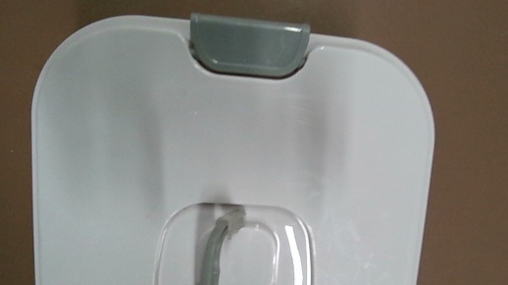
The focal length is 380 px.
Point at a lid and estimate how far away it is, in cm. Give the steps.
Position in the image: (241, 200)
Endpoints: (34, 218), (424, 218)
Size in the image = 424 − 34 = 390 px
Actual size ≈ 23.3 cm
Depth = focal length × actual size / size in the image = 380 × 23.3 / 390 = 22.7 cm
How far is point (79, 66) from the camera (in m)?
0.20
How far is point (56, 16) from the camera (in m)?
0.33
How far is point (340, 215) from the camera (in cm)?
23.5
